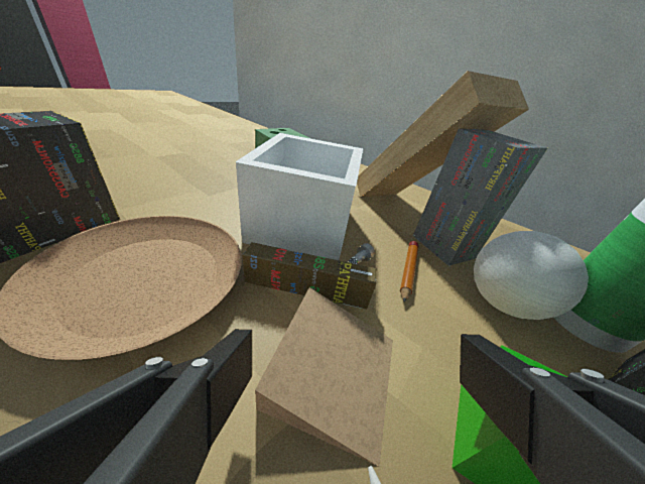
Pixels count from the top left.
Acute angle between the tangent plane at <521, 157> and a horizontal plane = 90°
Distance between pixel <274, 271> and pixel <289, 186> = 6.5 centimetres
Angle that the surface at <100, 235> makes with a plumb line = 52°
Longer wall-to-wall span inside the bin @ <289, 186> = 8.6 centimetres
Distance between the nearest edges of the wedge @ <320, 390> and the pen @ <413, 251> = 3.4 centimetres
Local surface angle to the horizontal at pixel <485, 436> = 90°
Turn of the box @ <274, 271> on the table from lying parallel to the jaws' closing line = 7°
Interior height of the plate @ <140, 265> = 1.2 centimetres
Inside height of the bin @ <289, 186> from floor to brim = 6.6 centimetres
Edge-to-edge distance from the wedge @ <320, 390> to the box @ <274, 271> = 1.1 centimetres
